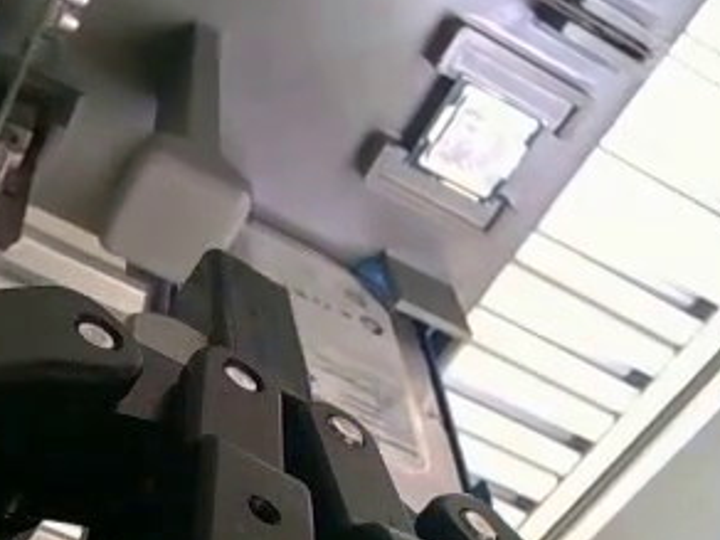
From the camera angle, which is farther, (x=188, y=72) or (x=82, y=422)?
(x=188, y=72)

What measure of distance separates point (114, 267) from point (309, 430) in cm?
28.1

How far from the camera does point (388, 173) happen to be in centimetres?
36.3

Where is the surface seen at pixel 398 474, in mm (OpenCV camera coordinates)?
(11, 59, 281)

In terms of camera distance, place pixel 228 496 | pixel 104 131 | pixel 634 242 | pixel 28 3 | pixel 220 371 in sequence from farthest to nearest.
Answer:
pixel 634 242 > pixel 104 131 > pixel 28 3 > pixel 220 371 > pixel 228 496

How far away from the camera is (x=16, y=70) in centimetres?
26.7

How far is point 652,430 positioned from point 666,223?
0.10 m

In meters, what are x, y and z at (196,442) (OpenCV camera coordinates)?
(-0.017, 0.017, 0.097)

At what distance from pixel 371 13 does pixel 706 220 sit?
0.531 ft

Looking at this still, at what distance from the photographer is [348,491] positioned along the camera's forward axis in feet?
0.35

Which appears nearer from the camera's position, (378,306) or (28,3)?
(28,3)

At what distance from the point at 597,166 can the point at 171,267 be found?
0.21 meters

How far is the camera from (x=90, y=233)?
369 mm

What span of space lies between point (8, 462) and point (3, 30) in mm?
268

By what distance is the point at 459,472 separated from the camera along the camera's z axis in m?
0.31

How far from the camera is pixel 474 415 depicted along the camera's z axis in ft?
1.45

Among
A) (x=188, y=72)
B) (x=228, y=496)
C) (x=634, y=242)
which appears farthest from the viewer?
(x=634, y=242)

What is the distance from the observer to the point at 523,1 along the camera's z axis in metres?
0.35

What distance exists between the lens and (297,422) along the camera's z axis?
122mm

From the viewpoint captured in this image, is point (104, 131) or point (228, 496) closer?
point (228, 496)

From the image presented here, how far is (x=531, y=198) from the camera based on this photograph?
0.39m

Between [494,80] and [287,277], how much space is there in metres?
0.10

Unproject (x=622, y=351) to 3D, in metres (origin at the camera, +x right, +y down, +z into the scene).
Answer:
(0.110, 0.035, 0.435)
